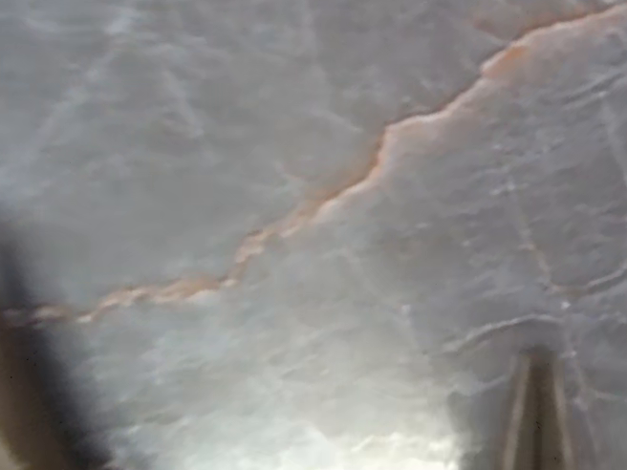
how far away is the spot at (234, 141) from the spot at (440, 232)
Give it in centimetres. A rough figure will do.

Approximately 3 centimetres.

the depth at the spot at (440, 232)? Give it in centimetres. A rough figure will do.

Somewhere near 9 centimetres.

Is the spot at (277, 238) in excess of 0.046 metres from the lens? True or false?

true

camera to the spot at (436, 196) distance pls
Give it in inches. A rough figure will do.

Roughly 4 inches.

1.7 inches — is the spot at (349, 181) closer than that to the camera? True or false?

false

